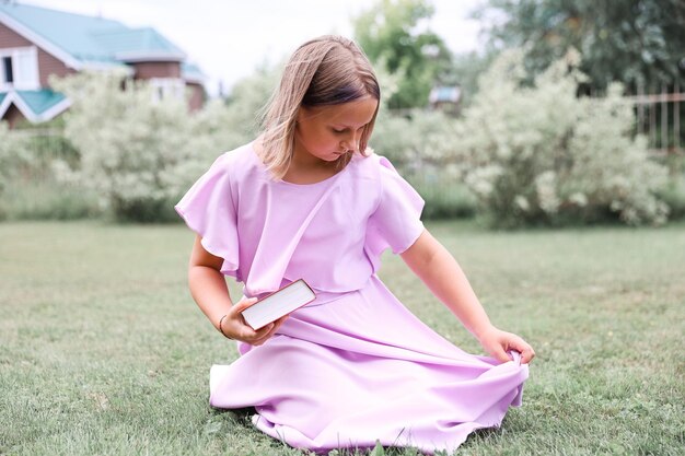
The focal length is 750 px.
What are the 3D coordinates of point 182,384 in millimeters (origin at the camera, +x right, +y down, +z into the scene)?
(-630, 615, 2934)

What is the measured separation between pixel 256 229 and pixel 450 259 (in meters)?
0.63

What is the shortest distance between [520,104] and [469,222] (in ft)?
6.86

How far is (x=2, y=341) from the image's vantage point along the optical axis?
3.76 metres

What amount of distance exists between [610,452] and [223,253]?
1.26 metres

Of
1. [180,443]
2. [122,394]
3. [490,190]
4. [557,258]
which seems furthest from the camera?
[490,190]

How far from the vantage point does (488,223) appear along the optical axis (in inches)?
392

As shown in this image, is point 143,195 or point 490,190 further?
point 143,195

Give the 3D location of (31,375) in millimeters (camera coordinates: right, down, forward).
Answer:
(-1266, 601, 3037)

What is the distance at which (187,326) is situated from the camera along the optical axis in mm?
4164

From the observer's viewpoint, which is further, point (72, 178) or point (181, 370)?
point (72, 178)

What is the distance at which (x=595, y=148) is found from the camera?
952 centimetres

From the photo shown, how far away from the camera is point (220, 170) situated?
2.32m

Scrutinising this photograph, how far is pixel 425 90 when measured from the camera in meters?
39.7

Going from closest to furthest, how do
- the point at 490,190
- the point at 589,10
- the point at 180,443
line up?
1. the point at 180,443
2. the point at 490,190
3. the point at 589,10

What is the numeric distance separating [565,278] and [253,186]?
3.98 metres

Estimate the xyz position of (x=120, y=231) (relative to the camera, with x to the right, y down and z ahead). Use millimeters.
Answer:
(-3126, 46, 10539)

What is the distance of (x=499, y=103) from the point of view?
960 centimetres

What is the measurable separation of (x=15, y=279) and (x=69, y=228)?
17.1 ft

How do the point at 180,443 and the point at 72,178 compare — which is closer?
the point at 180,443

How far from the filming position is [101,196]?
470 inches

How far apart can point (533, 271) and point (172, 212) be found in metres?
7.48

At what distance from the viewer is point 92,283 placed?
5.76 m
